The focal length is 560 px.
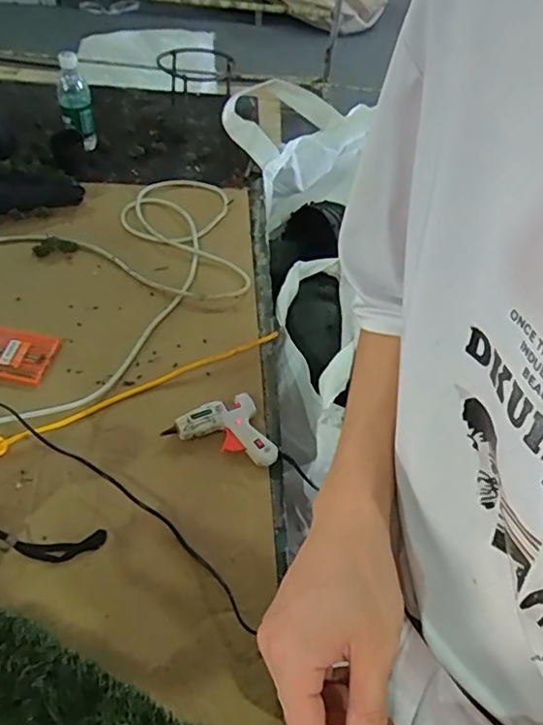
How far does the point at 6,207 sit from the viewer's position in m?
1.133

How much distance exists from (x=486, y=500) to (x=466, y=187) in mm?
174

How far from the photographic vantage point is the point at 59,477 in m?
0.742

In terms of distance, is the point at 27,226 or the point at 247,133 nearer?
the point at 27,226

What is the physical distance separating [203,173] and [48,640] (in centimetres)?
102.1

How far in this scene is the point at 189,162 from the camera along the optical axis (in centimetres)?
124.4

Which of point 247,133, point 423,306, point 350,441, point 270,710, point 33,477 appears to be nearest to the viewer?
point 423,306

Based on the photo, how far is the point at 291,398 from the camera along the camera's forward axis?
98.9 cm

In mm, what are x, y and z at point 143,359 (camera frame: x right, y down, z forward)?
(-200, -5, 884)

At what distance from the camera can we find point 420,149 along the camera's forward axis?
0.303 m

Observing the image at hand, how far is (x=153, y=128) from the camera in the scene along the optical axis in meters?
1.313

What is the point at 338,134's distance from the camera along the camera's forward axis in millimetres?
1377

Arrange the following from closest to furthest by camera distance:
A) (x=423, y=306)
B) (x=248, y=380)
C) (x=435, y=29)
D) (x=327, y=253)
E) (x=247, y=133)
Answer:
1. (x=435, y=29)
2. (x=423, y=306)
3. (x=248, y=380)
4. (x=327, y=253)
5. (x=247, y=133)

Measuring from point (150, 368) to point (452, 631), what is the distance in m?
0.624

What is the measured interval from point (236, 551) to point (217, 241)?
641mm

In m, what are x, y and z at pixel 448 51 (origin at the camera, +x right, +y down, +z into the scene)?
(0.084, -0.147, 0.267)

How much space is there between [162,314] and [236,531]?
40.0 cm

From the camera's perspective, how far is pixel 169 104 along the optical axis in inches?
54.48

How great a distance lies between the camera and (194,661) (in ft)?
2.029

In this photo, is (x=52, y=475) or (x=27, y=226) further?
(x=27, y=226)

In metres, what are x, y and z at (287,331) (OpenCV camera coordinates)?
(0.029, -0.054, 0.991)

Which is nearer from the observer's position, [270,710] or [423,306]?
[423,306]

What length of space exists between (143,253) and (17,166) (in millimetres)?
384
